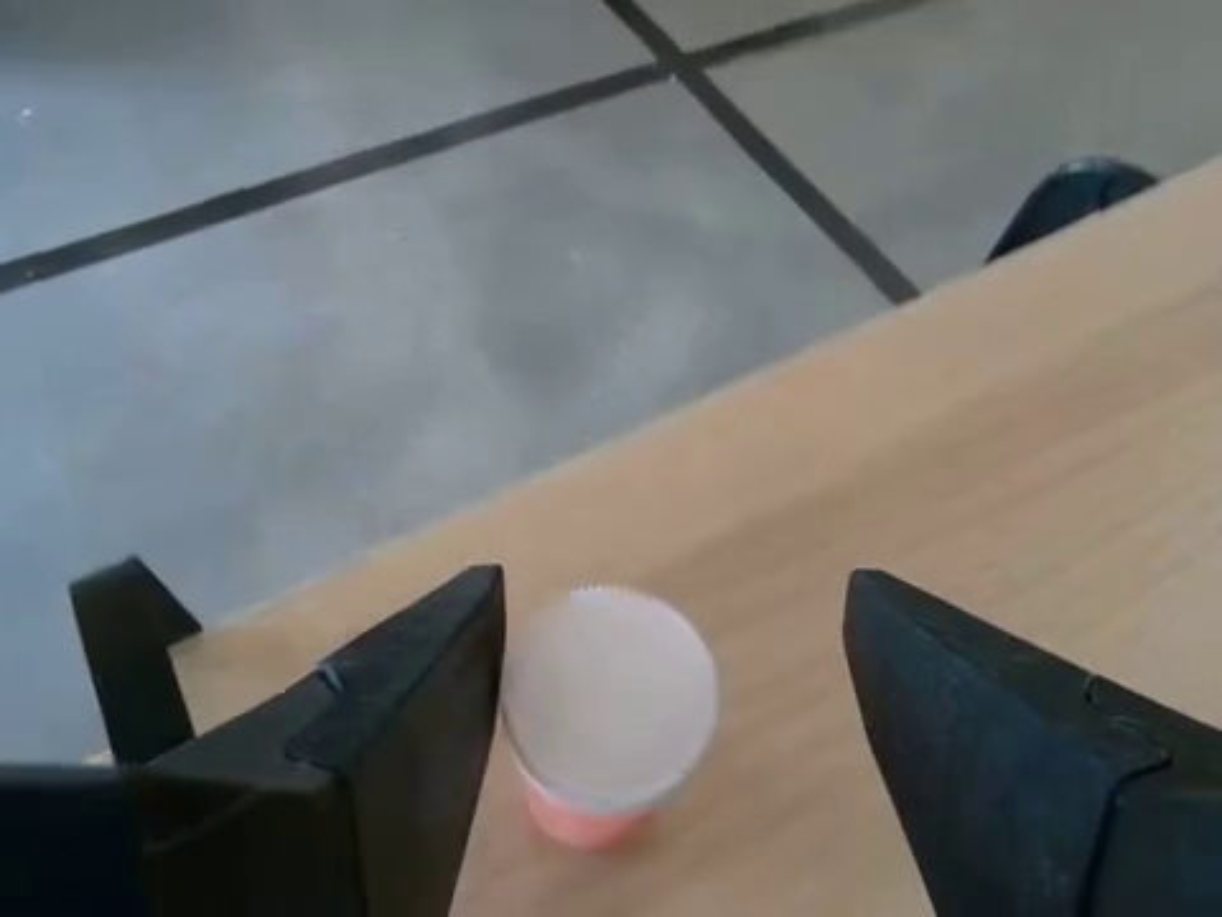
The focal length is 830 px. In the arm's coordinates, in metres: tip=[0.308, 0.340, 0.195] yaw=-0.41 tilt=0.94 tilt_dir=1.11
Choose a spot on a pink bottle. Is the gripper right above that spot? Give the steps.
Pink bottle: at (607, 714)
Spot straight below the gripper: (692, 609)
Offset right in the picture ≈ -0.012 m
Offset up in the picture ≈ -0.015 m
Picture right, in the arm's axes = (cos(yaw), sin(yaw)) = (cos(-0.41), sin(-0.41)) = (0.917, -0.399)
Picture up, in the arm's axes = (-sin(yaw), cos(yaw)) = (0.399, 0.917)
Move = offset right × picture right + offset up × picture up = -0.012 × (0.917, -0.399) + (-0.015) × (0.399, 0.917) = (-0.017, -0.009) m
Target = tip + move = (0.308, 0.340) + (-0.017, -0.009) = (0.291, 0.331) m
Distance to move = √((-0.017)² + (-0.009)²) = 0.019 m
Lined up (within 0.02 m)? 0.019 < 0.02, so yes
